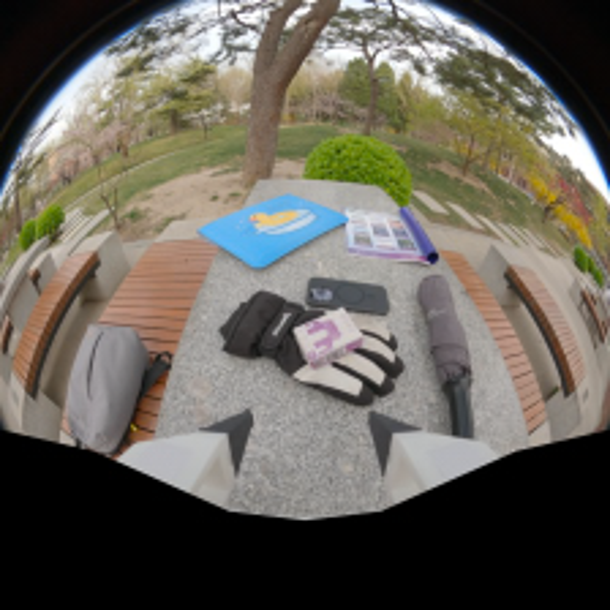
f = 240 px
Question: Distance from the blue folder @ (273, 227) to the booklet @ (385, 235)?
Answer: 29.7 centimeters.

Question: The spot at (309, 325) further away than the spot at (129, 398)? (Y/N)
Answer: N.

Question: how far away is the small white-and-purple packet @ (325, 336) from the camera in this shot
Answer: 29.2 centimeters.

Question: Depth of the folded grey umbrella @ (445, 344) from the viewer?
Answer: 29.9 centimeters.

Question: How far away does the stone table @ (260, 469) sit from the point where this was shot?
Answer: 21.6 centimeters.

Question: The stone table @ (260, 469) to the folded grey umbrella @ (445, 344), how far?
Answer: 29.5 centimeters.

Question: Need the closer of the blue folder @ (273, 227) and the dark phone @ (347, 295) to the camera.
Answer: The dark phone.

